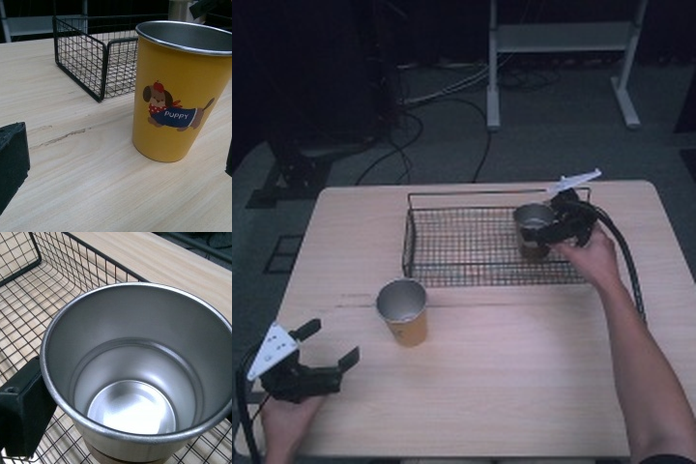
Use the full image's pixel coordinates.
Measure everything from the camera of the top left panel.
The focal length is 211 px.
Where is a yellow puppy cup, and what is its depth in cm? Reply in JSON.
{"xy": [185, 91], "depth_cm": 14.8}
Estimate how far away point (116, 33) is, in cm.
57.5
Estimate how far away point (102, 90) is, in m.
0.269
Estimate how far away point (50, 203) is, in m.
0.161
